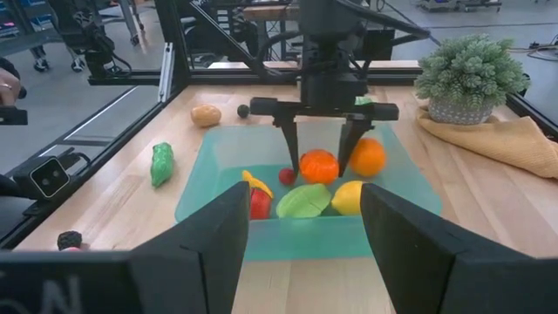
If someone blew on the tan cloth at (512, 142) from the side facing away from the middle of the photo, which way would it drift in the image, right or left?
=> left
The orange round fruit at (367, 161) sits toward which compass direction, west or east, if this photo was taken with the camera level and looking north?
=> east
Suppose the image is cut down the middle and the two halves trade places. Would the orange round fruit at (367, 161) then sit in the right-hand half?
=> no
